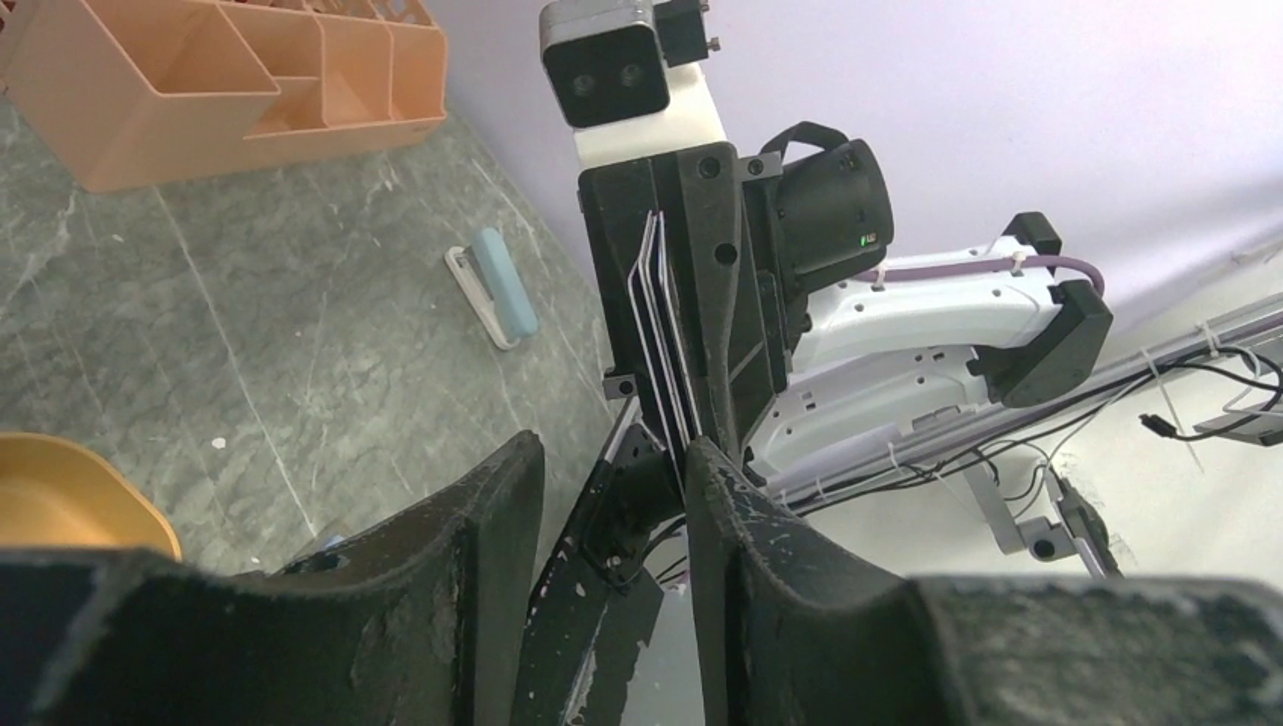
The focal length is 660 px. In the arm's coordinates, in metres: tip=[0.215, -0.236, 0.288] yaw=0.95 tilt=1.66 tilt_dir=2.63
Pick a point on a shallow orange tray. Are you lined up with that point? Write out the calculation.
Shallow orange tray: pixel (73, 505)
Spot straight below the gripper: (111, 719)
Gap right in the picture ≈ -0.062 m
Gap up in the picture ≈ 0.069 m
Picture right, in the arm's axes = (cos(yaw), sin(yaw)) = (cos(0.95), sin(0.95)) = (0.582, 0.813)
Picture up, in the arm's axes = (-sin(yaw), cos(yaw)) = (-0.813, 0.582)
Move = gap right × picture right + gap up × picture up = -0.062 × (0.582, 0.813) + 0.069 × (-0.813, 0.582) = (-0.092, -0.010) m
New position = tip + move = (0.215, -0.236) + (-0.092, -0.010) = (0.123, -0.246) m
Length of the move = √((-0.092)² + (-0.010)²) = 0.093 m
Lined up (within 0.02 m)? 0.093 ≥ 0.02, so no
